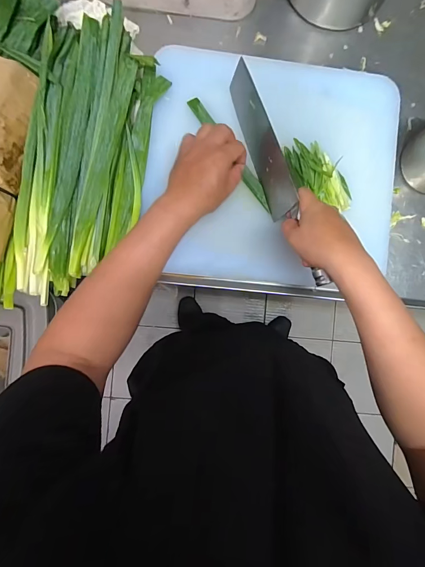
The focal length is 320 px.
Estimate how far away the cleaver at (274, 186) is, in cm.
45.8
